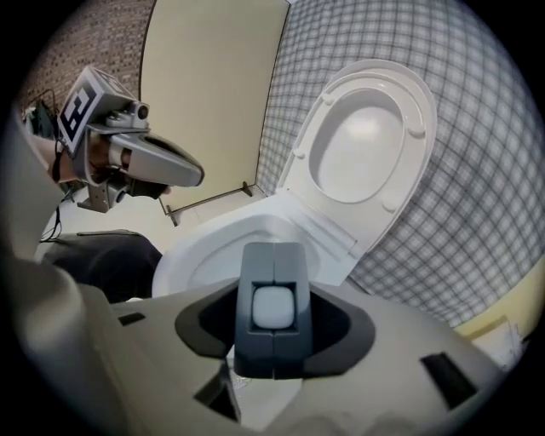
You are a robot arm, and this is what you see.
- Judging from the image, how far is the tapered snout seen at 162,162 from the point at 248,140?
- 106.2 centimetres.
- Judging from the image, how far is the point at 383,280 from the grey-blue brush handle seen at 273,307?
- 80.5 centimetres.
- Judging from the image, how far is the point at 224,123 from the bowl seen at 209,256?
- 90.2 centimetres.
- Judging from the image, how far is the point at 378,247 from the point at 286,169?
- 57.1 centimetres.
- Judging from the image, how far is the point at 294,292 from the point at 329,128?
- 43.9 centimetres.
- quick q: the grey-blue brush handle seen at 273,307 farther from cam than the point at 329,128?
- No.
